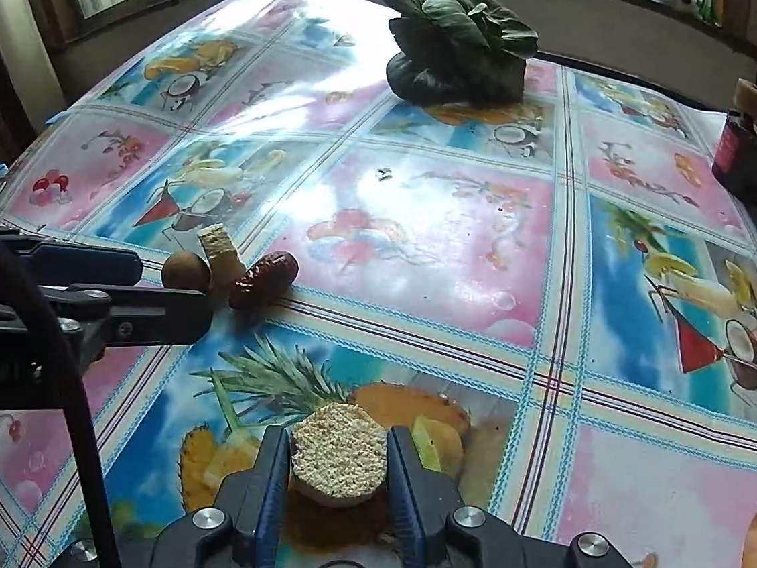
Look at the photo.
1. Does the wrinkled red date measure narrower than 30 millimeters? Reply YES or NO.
YES
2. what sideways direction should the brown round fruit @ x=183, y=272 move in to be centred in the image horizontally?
right
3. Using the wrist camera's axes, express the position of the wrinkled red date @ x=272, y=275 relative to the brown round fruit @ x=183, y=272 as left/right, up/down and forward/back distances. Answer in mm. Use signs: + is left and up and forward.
-40, -3, -3
